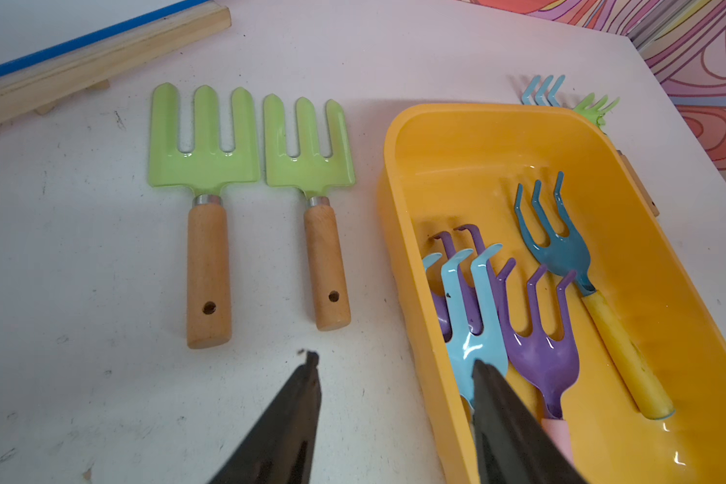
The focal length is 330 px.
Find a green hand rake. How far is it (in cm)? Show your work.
Position in the image: (202, 170)
Endpoints: (195, 348), (208, 86)
Size in pixels = sqrt((208 - 195)^2 + (348 - 86)^2) = 262 px
Real size: about 18.3 cm
Distance = focal length * real size / size in pixels = 330 * 18.3 / 262 = 23.0 cm
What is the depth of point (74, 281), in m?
0.18
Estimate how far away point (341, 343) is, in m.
0.22
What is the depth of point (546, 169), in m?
0.36
